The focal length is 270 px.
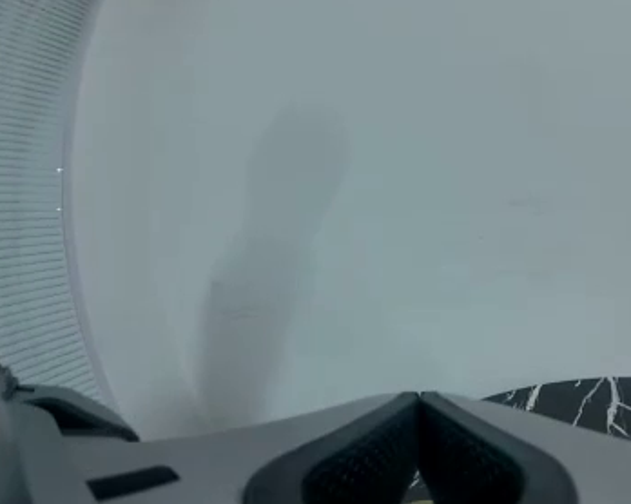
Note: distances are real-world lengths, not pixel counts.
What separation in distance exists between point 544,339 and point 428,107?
0.593 meters

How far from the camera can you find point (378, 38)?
0.572 m

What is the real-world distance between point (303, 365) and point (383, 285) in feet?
1.103

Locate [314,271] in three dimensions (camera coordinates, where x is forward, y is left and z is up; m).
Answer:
(0.707, 0.003, -0.048)

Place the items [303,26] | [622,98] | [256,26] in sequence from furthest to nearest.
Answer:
[256,26] → [303,26] → [622,98]

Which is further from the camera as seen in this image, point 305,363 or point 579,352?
point 305,363

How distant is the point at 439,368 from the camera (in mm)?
561

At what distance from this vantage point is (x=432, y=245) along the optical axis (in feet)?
1.812

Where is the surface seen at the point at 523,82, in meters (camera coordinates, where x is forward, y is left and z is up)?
(0.417, -0.412, 0.385)

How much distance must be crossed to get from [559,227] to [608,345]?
31.2cm

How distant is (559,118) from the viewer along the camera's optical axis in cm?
38.5

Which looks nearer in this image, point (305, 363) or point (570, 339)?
point (570, 339)

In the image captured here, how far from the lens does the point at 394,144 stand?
0.578 m

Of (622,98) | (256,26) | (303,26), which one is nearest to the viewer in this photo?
(622,98)

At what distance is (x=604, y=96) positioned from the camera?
32.0 centimetres

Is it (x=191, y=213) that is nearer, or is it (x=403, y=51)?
(x=403, y=51)

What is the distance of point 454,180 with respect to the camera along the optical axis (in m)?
0.517

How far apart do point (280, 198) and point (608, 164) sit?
792 mm

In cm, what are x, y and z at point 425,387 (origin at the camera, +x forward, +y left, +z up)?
(57.9, -24.6, -33.3)

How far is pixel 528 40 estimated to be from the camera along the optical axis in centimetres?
39.6

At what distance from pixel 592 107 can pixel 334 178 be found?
0.621m

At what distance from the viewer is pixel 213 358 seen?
0.945 metres

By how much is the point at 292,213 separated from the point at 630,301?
0.849 metres
